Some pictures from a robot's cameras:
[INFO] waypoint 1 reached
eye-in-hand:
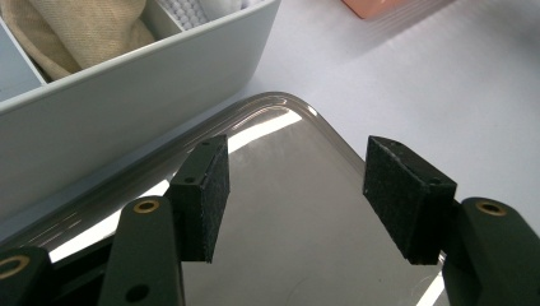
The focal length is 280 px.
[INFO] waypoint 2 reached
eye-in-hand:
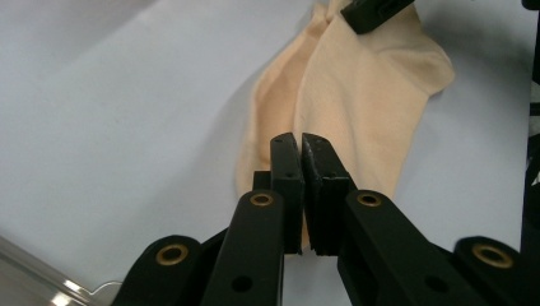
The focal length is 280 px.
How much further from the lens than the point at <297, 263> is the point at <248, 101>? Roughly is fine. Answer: 3 cm
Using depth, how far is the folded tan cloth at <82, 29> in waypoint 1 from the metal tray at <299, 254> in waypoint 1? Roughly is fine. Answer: 15 cm
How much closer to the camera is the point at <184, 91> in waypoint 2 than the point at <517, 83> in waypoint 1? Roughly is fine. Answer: 13 cm
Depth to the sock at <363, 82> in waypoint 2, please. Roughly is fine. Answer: 17 cm
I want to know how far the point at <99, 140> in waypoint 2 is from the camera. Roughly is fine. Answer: 13 cm
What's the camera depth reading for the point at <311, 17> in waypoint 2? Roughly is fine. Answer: 19 cm
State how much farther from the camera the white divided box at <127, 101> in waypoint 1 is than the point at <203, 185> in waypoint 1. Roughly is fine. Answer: 4 cm
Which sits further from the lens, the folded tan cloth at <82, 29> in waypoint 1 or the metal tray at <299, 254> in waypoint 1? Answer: The metal tray
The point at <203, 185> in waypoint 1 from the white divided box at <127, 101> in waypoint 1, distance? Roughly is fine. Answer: 6 cm
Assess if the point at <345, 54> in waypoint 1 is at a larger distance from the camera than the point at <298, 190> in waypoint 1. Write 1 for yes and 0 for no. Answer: 1
